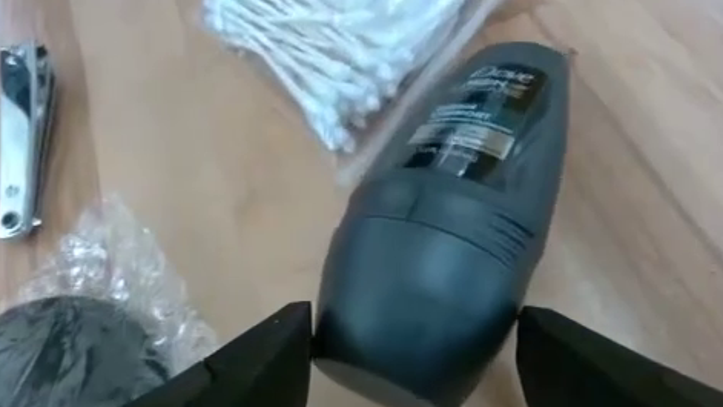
Could you estimate how far the black deodorant is from the camera in m? About 0.095 m.
up or down, end-effector frame, gripper line to the black deodorant, how far
[m] Up: 0.020 m.
